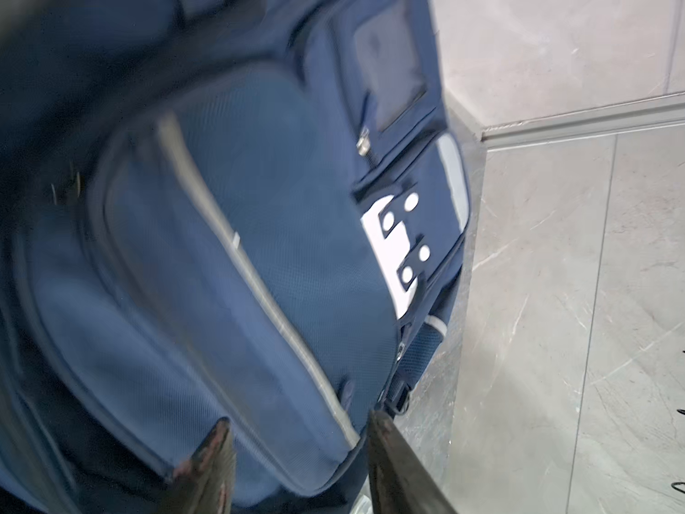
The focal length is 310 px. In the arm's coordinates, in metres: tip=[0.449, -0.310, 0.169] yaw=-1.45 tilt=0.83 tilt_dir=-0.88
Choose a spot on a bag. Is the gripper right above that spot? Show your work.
Bag: pixel (290, 258)
Going straight down, the gripper lands at: (205, 375)
Error right in the image ≈ 0.049 m
Error up in the image ≈ 0.049 m
Image right, in the arm's axes = (cos(yaw), sin(yaw)) = (cos(-1.45), sin(-1.45)) = (0.121, -0.993)
Image up, in the arm's axes = (-sin(yaw), cos(yaw)) = (0.993, 0.121)
Move = error right × image right + error up × image up = 0.049 × (0.121, -0.993) + 0.049 × (0.993, 0.121) = (0.055, -0.043) m
Goal = tip + move = (0.449, -0.310) + (0.055, -0.043) = (0.504, -0.353) m
Distance to move = √(0.055² + (-0.043)²) = 0.070 m
Lined up (within 0.02 m)? 0.070 ≥ 0.02, so no
